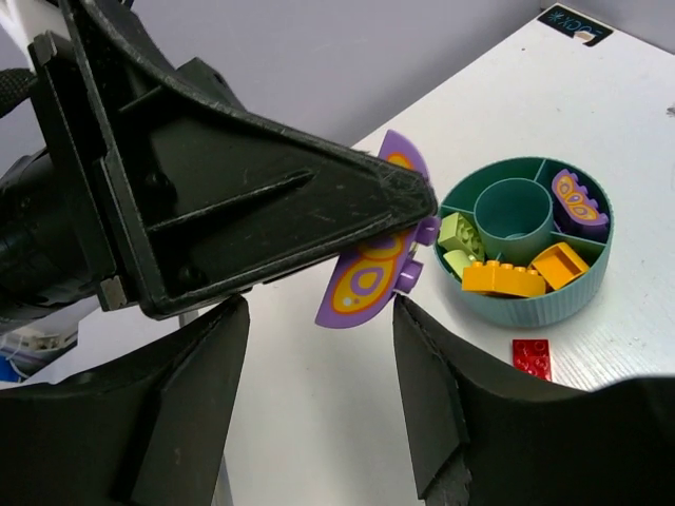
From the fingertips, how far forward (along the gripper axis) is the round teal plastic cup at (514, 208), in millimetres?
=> approx. 194 millimetres
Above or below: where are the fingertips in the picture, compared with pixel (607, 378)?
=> above
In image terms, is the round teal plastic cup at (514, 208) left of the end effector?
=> no
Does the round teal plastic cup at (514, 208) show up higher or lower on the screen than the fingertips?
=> higher
